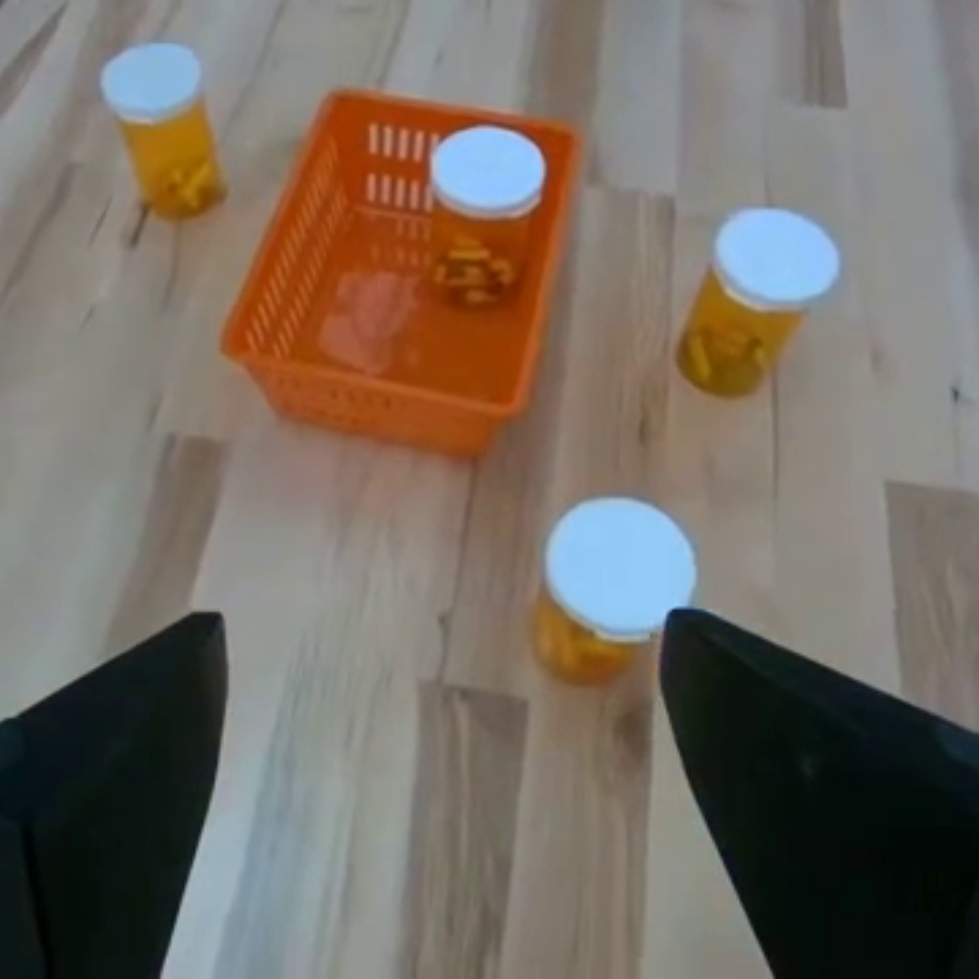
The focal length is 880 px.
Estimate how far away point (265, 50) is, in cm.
49.0
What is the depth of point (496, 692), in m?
0.318
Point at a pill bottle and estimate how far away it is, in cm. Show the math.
Position in the image: (776, 254)
Edges: (688, 377), (804, 218)
Size in pixels = √((804 − 688)² + (377 − 218)²) = 197 px
Actual size ≈ 7.5 cm
Depth = focal length × actual size ÷ size in pixels = 880 × 7.5 ÷ 197 = 33.5 cm
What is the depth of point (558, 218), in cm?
34.6
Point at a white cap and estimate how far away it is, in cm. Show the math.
Position in the image: (485, 167)
Edges: (431, 171), (545, 171)
Size in pixels = 545 − 431 = 114 px
Actual size ≈ 4.5 cm
Depth = focal length × actual size ÷ size in pixels = 880 × 4.5 ÷ 114 = 34.7 cm
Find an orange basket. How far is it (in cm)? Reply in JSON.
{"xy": [341, 376], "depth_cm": 31.9}
